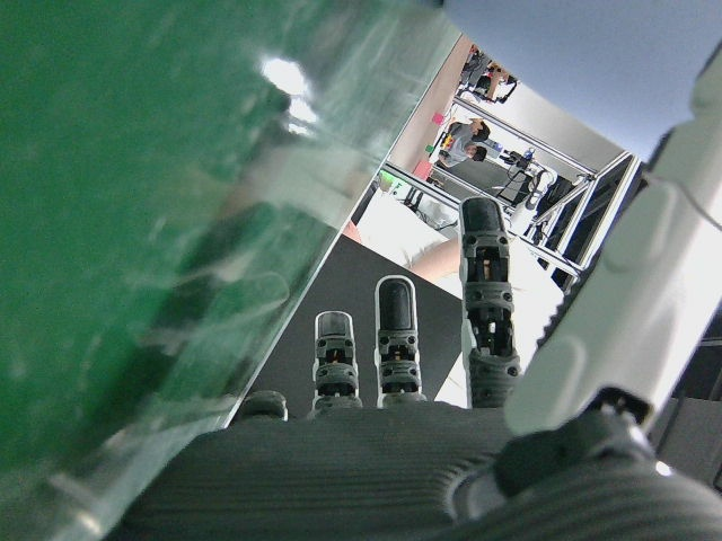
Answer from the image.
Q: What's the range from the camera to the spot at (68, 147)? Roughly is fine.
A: ~2 in
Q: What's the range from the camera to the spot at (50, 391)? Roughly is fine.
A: ~3 in
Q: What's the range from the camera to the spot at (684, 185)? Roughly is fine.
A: ~3 in
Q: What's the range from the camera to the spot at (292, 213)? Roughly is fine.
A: ~5 in
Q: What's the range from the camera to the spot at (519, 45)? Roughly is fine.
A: ~6 in
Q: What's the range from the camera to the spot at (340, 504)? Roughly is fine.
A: ~3 in
